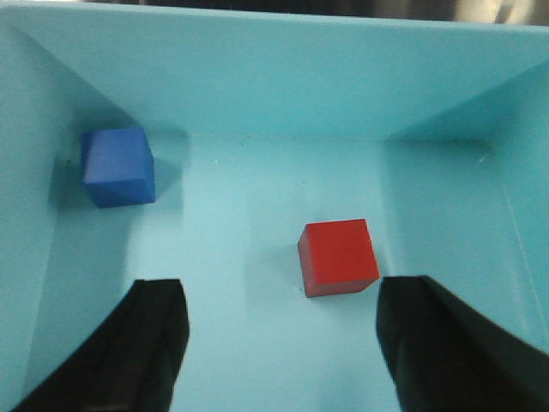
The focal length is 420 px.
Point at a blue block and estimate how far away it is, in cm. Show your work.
Location: (117, 156)
Edges: (115, 130), (120, 205)
Span in pixels = sqrt((120 - 115)^2 + (205 - 130)^2) = 75 px
True span ≈ 4.7 cm
Distance from the camera = focal length * true span / span in pixels = 420 * 4.7 / 75 = 26.3 cm
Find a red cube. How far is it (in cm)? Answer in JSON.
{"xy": [336, 249], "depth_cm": 23.6}
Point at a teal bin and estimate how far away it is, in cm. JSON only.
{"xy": [285, 122], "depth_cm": 29.3}
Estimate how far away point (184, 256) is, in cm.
26.3
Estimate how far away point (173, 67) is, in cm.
24.3
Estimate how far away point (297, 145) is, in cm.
30.5
